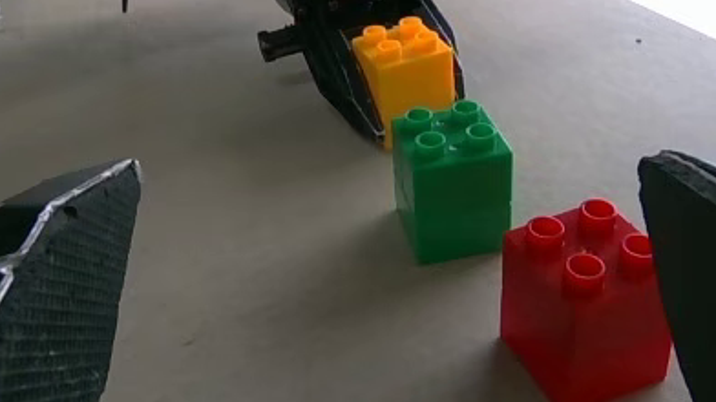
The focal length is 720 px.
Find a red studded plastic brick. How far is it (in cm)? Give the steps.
Location: (583, 318)
Opposite edges: (551, 218), (613, 398)
Size in pixels = √((613 - 551)² + (398 - 218)²) = 190 px
Physical size ≈ 4.7 cm
Distance = focal length · physical size / size in pixels = 720 · 4.7 / 190 = 17.8 cm
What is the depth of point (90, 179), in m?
0.09
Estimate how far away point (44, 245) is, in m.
0.07
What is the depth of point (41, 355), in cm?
7.0
